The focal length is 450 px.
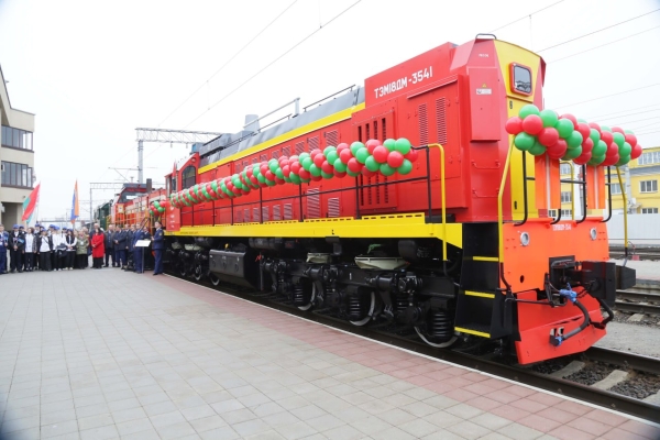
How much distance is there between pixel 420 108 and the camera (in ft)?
19.7

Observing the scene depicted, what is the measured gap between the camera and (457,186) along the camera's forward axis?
5.52 metres

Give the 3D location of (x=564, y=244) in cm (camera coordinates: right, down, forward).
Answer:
(275, 29, 522)

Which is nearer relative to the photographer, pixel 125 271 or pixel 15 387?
pixel 15 387

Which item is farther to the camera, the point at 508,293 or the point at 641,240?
the point at 641,240

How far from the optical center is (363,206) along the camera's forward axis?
6949mm

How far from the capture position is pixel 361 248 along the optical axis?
23.6 ft

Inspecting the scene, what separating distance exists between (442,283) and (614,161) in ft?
8.36

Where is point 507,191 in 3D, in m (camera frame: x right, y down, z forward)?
(2.18, -0.34, 5.48)

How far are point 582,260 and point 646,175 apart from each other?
1633 inches

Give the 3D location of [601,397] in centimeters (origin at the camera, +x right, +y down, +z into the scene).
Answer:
(249, 163, 409)

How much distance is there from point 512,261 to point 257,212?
23.3ft

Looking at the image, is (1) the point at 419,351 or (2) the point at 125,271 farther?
(2) the point at 125,271

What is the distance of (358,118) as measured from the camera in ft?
23.1

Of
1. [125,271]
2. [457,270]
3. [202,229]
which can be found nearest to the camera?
[457,270]

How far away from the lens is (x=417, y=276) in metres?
5.74

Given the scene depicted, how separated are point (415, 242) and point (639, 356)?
278 centimetres

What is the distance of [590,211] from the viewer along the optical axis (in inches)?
238

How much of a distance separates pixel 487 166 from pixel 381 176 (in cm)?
170

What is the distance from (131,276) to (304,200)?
32.5ft

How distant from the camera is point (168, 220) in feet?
51.0

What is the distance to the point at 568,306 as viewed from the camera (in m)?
5.29

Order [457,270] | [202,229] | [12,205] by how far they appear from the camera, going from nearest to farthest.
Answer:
1. [457,270]
2. [202,229]
3. [12,205]
